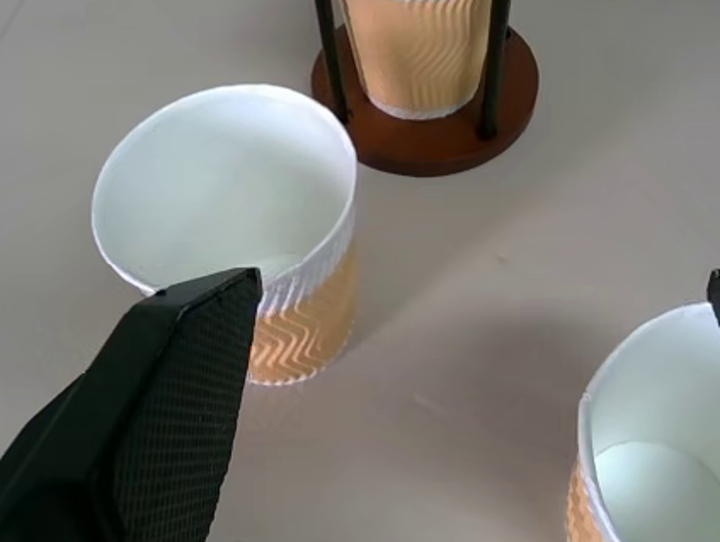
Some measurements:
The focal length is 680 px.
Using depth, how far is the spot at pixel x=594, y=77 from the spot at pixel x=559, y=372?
14.8 cm
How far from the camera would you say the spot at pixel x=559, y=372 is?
24.3 cm
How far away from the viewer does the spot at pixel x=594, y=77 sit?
30.6 cm
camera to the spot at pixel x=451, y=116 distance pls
29.1 cm
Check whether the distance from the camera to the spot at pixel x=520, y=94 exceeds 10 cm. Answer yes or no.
yes
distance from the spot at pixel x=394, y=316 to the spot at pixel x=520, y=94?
12.0 cm
